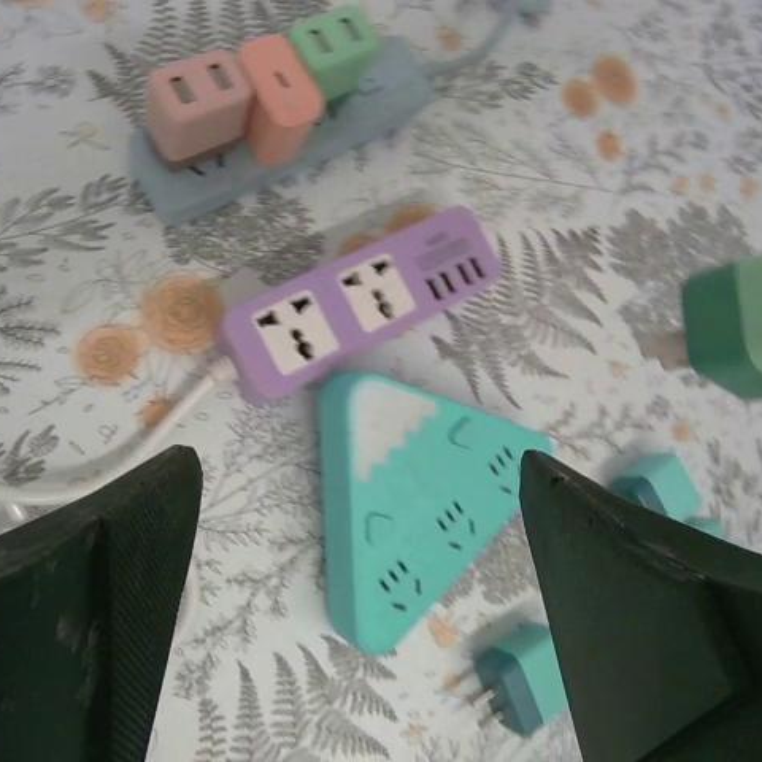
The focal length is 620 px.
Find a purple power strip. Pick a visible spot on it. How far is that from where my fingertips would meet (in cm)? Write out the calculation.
Where the fingertips would meet: pixel (358, 460), depth ≈ 14.9 cm
Purple power strip: pixel (321, 318), depth ≈ 31.2 cm
Ahead = object depth − fingertip depth = 31.2 − 14.9 = 16.3 cm
Right of the fingertips ≈ -1.7 cm
Down from the fingertips ≈ -5.1 cm
Total distance = √(ahead² + right² + down²) = √(16.3² + (-1.7)² + (-5.1)²) = 17.2 cm
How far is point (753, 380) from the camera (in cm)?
14.7
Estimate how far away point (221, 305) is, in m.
0.325
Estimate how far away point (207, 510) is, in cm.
30.7
